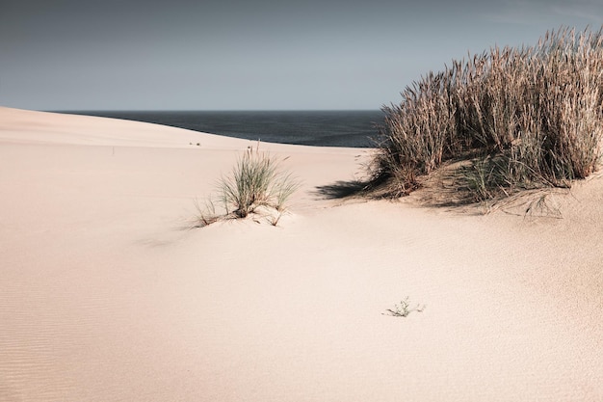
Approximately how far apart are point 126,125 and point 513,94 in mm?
27207

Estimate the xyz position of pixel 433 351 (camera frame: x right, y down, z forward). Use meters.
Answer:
(0.84, 0.96, 2.99)

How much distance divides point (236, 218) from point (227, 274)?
1486 mm

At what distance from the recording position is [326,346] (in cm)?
308

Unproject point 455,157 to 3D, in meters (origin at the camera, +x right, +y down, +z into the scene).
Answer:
(2.48, -0.70, 7.58)

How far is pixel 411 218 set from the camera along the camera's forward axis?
20.1ft

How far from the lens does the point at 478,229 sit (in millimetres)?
5332

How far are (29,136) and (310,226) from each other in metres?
19.5

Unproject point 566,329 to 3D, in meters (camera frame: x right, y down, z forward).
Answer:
(1.83, 0.88, 3.24)

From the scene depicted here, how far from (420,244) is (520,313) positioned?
169cm

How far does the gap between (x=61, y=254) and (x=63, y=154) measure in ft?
28.4

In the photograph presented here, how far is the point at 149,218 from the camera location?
21.8 feet

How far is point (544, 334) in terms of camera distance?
3.19 metres

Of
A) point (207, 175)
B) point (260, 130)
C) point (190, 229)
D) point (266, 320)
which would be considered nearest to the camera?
point (266, 320)

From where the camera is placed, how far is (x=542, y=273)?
13.6 ft

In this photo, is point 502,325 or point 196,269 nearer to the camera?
point 502,325

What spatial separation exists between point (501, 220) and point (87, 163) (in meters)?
9.85

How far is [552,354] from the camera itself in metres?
2.94

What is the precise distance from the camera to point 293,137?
5712 centimetres

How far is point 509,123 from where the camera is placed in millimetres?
6840

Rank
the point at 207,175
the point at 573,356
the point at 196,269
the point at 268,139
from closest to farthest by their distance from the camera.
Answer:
the point at 573,356 → the point at 196,269 → the point at 207,175 → the point at 268,139

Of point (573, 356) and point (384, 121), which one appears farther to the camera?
point (384, 121)

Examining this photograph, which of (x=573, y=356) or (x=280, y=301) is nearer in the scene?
(x=573, y=356)
